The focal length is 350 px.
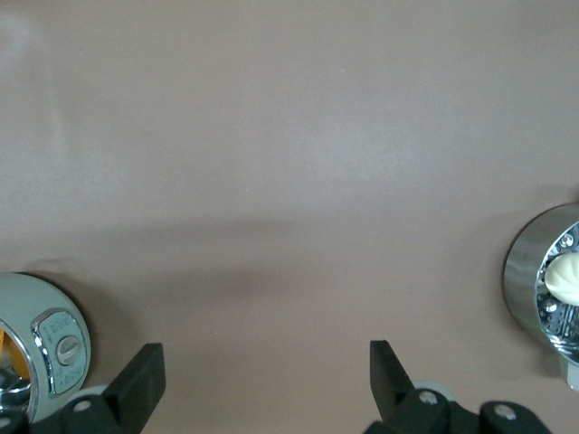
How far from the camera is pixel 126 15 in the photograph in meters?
0.529

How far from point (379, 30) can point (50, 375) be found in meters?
0.677

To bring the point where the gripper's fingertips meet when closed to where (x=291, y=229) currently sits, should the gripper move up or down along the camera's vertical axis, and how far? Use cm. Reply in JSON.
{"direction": "up", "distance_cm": 4.3}

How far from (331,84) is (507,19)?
0.897 ft

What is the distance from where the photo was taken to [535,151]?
52.9 cm

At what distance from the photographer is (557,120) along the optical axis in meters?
0.523

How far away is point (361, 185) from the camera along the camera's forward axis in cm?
54.5

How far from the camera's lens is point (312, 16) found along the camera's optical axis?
1.705 feet

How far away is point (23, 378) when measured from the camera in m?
0.528

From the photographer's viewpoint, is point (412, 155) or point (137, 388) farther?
point (412, 155)

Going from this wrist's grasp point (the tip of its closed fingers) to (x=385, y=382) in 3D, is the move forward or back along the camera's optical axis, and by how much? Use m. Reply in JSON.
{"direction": "back", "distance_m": 0.041}

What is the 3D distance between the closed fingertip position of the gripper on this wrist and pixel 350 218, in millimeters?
405

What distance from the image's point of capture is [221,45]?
529 millimetres

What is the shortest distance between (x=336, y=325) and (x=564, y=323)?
356 millimetres

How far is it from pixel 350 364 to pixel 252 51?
0.522 meters

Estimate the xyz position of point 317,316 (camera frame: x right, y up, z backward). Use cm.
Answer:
(4.3, -16.1, -57.0)

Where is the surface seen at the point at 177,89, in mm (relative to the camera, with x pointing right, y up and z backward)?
(-176, 199, -538)

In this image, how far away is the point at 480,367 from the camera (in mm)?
571

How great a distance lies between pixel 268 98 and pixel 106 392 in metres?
0.486

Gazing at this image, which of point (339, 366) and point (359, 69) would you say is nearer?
point (359, 69)

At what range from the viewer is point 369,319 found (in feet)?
1.863

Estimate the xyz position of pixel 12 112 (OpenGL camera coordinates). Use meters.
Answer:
(-0.443, 0.168, -0.550)

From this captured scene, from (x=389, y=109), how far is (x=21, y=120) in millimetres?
579

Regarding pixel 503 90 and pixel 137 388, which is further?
pixel 503 90

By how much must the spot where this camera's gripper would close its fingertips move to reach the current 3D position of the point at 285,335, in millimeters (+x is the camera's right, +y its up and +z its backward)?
(0, -134, -412)
